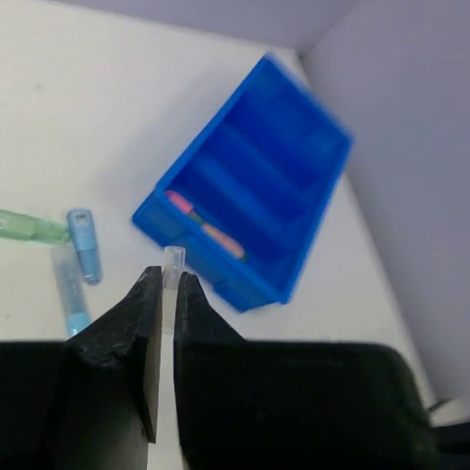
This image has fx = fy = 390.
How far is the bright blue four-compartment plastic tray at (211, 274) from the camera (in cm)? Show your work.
Physical span ≈ 19.7 cm
Opposite edges: (197, 136), (315, 235)
Apparent span = √((315 - 197)² + (235 - 136)²) = 154 px
Depth = focal length · physical span / apparent span = 390 · 19.7 / 154 = 49.9 cm
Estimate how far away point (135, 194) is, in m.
0.484
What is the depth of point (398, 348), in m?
0.631
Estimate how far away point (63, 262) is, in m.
0.405
